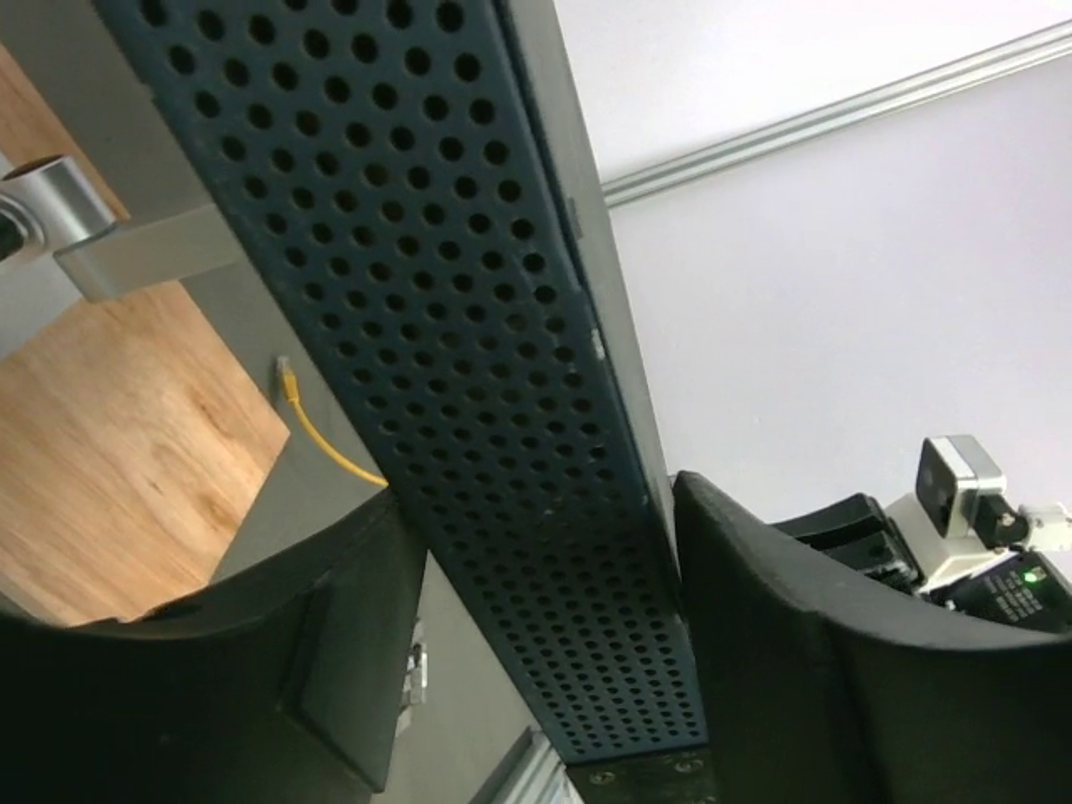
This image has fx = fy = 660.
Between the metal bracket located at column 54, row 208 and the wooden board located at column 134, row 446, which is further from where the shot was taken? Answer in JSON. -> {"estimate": "wooden board"}
